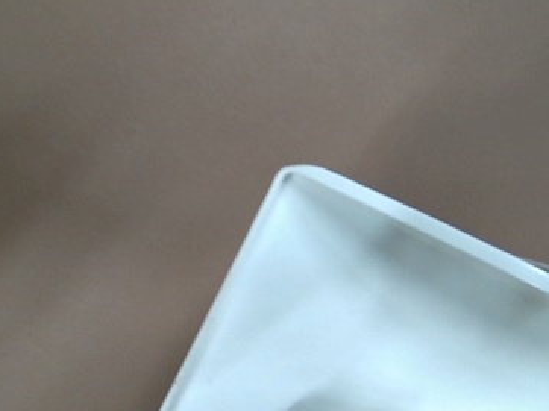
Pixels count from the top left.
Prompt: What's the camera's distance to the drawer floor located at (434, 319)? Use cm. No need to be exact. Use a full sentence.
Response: From the viewpoint of this photo, the drawer floor located at (434, 319) is 23 centimetres away.

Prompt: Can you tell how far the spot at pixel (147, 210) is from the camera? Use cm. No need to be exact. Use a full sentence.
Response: From the viewpoint of this photo, the spot at pixel (147, 210) is 35 centimetres away.

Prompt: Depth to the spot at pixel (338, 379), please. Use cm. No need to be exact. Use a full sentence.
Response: From where the picture was taken, the spot at pixel (338, 379) is about 23 centimetres away.

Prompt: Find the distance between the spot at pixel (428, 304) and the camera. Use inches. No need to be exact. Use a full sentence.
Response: From where the picture was taken, the spot at pixel (428, 304) is about 9 inches away.

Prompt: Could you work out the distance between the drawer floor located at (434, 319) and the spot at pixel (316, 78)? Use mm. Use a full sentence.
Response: The segment joining the drawer floor located at (434, 319) and the spot at pixel (316, 78) has a length of 170 millimetres.

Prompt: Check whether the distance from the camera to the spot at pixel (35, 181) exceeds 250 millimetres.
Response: Yes.

